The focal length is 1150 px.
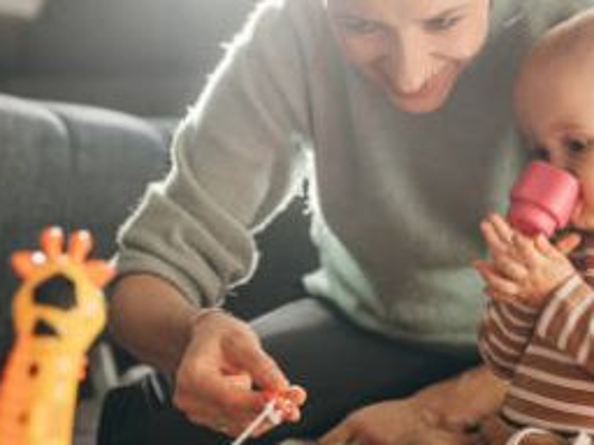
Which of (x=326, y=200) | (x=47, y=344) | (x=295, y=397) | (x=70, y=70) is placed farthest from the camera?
(x=70, y=70)

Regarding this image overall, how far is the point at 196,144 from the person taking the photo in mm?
1056

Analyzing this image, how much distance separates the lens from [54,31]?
106 inches

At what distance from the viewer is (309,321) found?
1243 mm

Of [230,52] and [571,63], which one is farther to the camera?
[230,52]

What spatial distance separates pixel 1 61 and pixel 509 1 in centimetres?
188

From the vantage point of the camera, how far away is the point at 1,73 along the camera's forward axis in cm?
272

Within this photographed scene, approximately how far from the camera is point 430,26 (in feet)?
2.93

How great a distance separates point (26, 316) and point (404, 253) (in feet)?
2.08

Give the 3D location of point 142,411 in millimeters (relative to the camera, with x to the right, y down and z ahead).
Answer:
(-152, 186, 1143)

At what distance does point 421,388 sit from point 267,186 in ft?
0.91

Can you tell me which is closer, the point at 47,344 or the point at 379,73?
the point at 47,344

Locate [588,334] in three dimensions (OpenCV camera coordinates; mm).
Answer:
(195, 75, 774)

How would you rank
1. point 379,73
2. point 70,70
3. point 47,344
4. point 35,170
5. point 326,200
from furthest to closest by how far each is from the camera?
point 70,70, point 35,170, point 326,200, point 379,73, point 47,344

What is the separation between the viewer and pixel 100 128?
65.4 inches

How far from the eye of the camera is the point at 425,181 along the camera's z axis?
3.65ft

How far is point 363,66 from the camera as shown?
3.12 feet

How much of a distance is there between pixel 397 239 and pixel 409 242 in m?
0.01

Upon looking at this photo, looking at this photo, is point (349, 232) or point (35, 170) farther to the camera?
point (35, 170)

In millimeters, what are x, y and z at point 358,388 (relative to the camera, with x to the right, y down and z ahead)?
(62, 168, 1176)

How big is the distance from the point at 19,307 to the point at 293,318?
2.38 feet

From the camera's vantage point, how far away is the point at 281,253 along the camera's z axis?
1698 millimetres

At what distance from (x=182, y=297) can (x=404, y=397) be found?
33 centimetres
